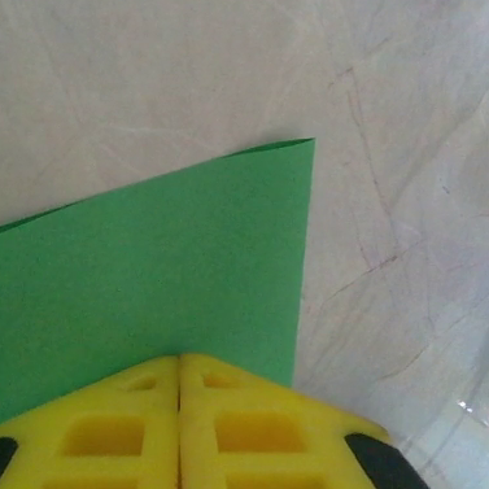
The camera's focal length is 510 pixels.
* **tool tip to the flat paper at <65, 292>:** 0.034 meters
